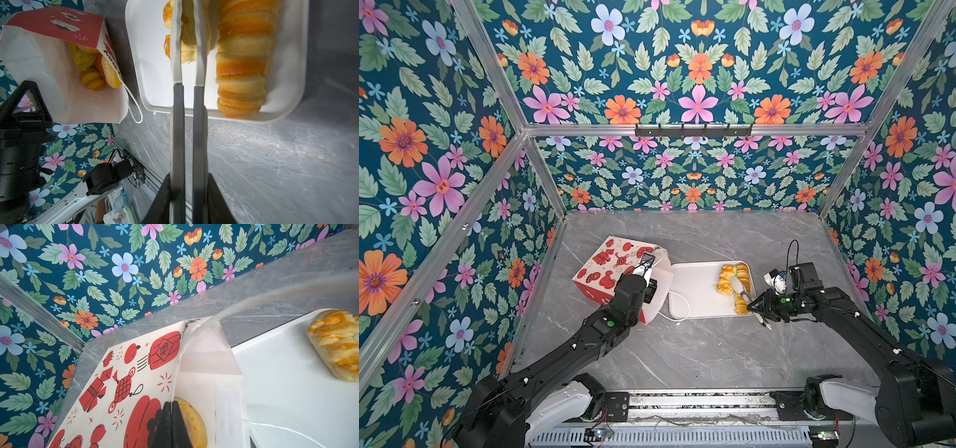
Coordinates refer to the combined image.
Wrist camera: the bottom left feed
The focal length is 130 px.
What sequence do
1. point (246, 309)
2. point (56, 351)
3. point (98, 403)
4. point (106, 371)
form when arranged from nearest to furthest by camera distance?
point (98, 403)
point (106, 371)
point (246, 309)
point (56, 351)

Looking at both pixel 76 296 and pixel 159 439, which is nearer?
pixel 159 439

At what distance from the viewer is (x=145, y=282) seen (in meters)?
0.475

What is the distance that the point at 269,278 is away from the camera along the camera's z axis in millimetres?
429

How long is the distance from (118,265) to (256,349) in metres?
0.474

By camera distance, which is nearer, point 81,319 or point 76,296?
point 76,296

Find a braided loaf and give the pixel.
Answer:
[336,343]

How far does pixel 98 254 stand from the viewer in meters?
0.396

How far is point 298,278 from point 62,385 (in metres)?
0.871

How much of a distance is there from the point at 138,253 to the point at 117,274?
0.324ft

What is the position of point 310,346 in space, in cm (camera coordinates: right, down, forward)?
(28.4, 1.7, 25.8)

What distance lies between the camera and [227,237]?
1.428ft

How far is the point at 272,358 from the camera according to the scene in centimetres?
26.7

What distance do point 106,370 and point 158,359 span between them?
0.131 metres

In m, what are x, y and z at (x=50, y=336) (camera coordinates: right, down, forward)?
(-0.472, -0.004, 0.484)

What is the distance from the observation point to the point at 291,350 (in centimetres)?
26.5

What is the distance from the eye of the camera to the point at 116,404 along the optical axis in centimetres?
15.7

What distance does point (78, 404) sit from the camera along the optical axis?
214mm
